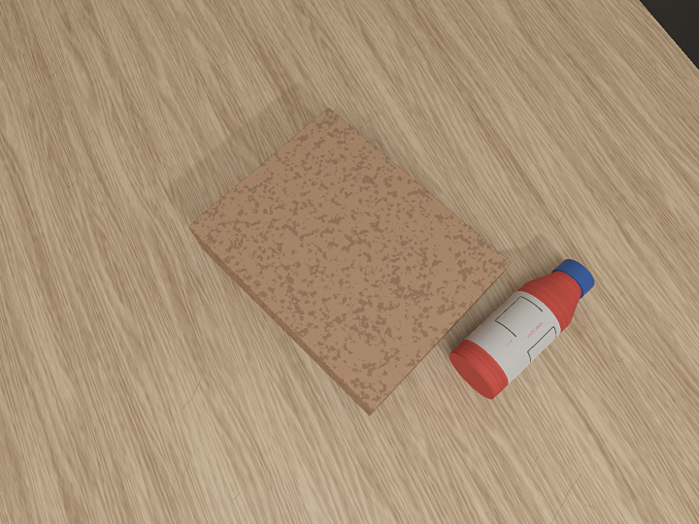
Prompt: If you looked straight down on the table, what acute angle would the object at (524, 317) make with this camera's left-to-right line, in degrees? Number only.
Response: 42

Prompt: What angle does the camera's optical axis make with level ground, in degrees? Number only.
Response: 70

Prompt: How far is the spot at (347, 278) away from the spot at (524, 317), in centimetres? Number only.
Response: 13

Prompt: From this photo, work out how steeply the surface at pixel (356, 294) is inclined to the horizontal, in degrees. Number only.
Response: 0

